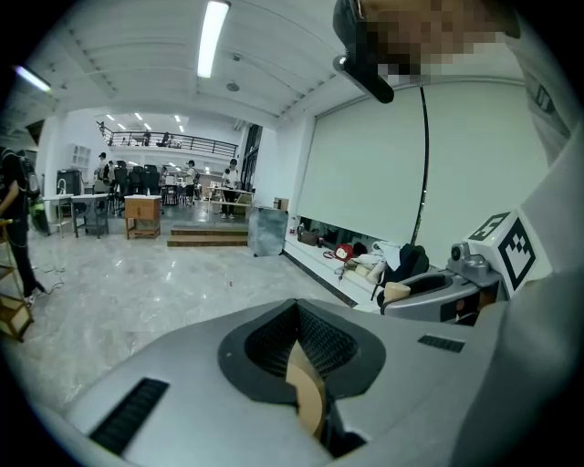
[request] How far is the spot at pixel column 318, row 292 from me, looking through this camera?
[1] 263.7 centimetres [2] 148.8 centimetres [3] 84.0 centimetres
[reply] 2
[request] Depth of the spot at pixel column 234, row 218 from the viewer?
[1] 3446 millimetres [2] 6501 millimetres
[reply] 1
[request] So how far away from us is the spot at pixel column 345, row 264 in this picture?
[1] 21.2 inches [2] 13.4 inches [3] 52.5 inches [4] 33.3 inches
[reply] 3
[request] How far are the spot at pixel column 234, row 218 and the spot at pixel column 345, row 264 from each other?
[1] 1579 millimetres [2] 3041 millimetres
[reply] 2
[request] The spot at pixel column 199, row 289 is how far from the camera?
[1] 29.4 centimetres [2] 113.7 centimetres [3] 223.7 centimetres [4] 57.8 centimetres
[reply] 2
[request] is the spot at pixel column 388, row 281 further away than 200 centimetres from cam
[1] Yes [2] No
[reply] 2
